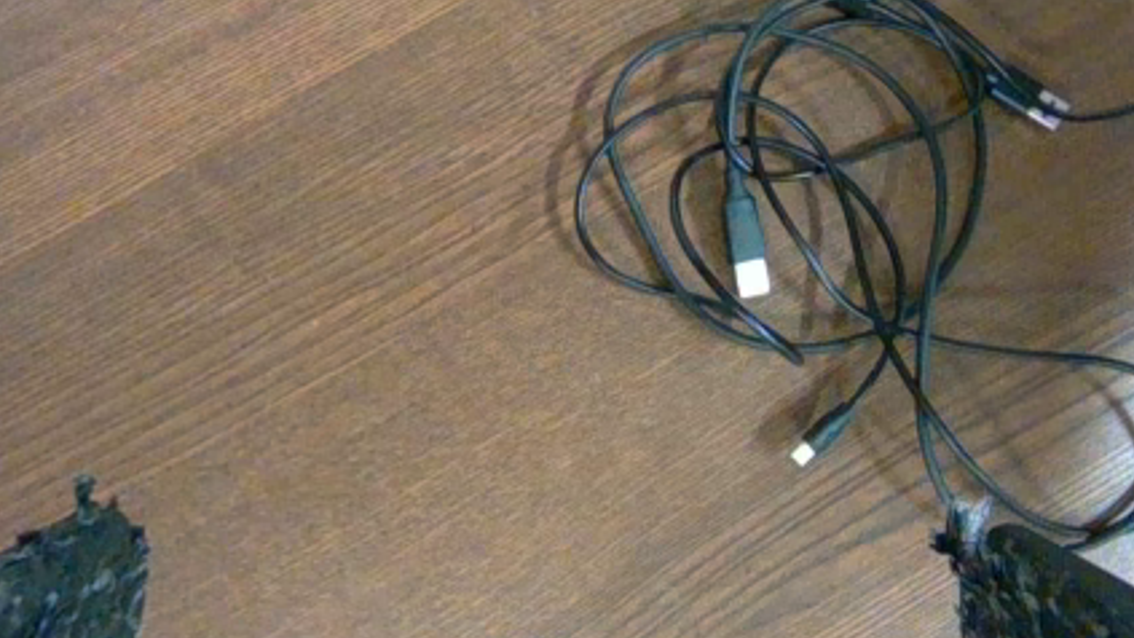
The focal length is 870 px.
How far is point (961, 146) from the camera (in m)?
0.349
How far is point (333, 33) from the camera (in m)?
0.353
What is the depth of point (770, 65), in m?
0.350
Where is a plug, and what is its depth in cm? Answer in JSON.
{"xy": [746, 250], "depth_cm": 34.1}
